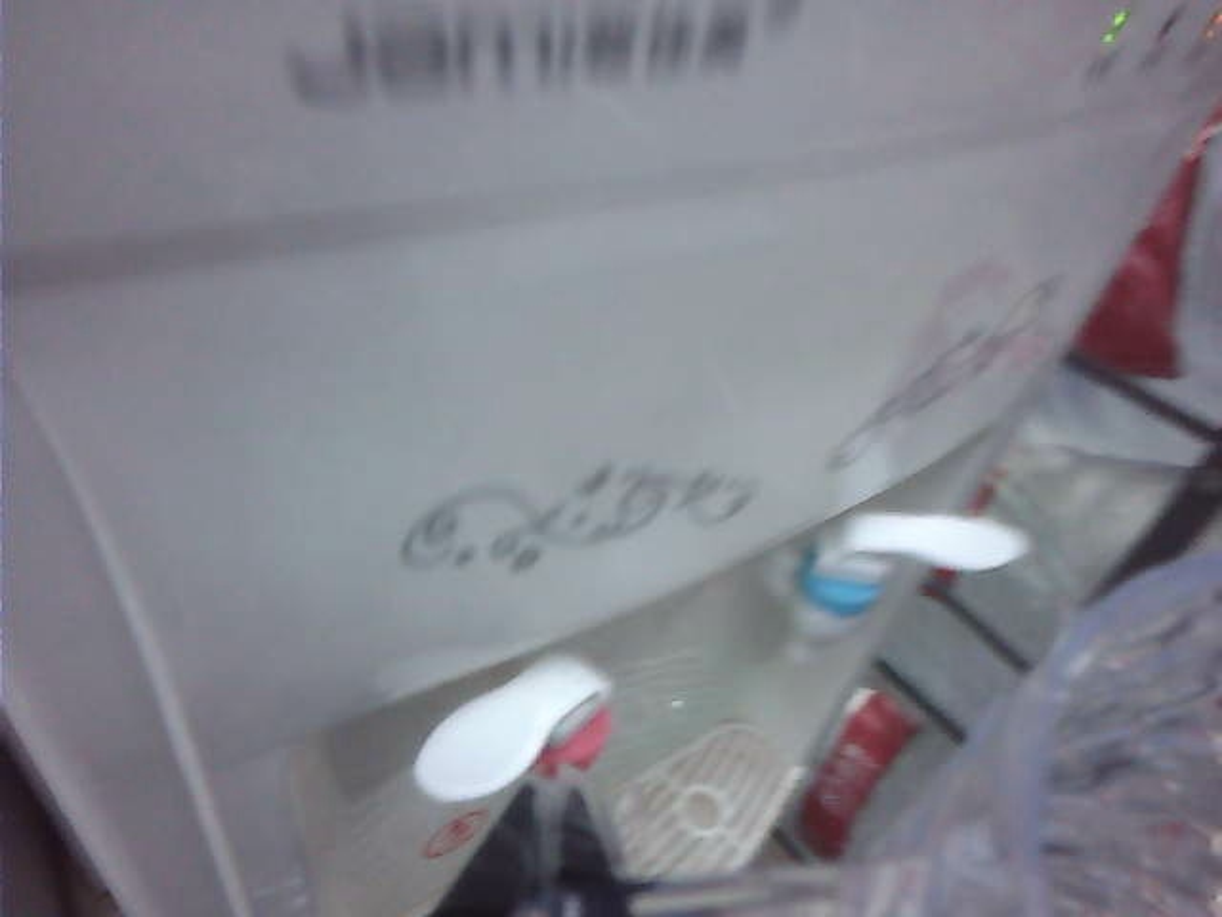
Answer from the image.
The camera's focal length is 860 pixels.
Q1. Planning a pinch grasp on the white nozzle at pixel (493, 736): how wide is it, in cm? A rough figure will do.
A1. 2 cm.

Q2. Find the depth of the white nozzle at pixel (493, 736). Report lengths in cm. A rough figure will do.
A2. 18 cm.

